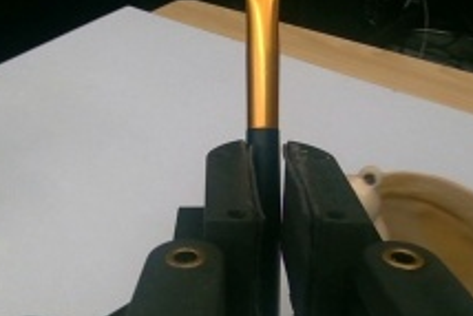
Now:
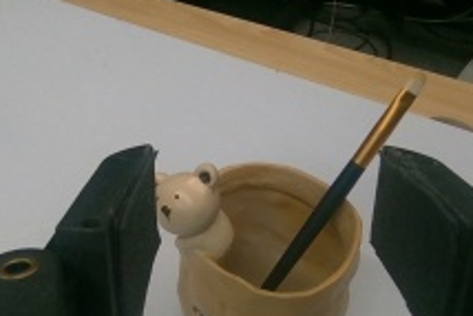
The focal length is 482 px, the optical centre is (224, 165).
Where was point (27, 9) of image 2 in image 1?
[146, 29]
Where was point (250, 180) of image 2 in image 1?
[397, 188]
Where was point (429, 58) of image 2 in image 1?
out of view
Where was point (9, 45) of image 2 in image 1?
[133, 60]
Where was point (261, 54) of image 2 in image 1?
[374, 74]
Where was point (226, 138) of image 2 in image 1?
[346, 152]
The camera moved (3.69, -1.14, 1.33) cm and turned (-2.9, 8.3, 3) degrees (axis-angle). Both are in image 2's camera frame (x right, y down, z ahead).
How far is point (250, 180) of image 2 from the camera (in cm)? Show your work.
Same point in image 1: (397, 188)
Lens distortion: small
Without the rotation = (397, 188) rotated by (2.9, -8.3, -3) degrees = (322, 156)
Shift in x = 322 - 250 = 72 px
Pixels from centre = 322 - 224 = 98 px
Depth = (focal length * move right - pixels from centre * move ahead) / shift = (482 * 3.69 - 98 * 1.33) / 72 = (1778.58 - 130.34) / 72 = 1648.24 / 72 = 22.9 cm
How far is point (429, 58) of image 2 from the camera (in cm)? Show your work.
Same point in image 1: out of view, so can't triangulate
Depth: about 170.1 cm
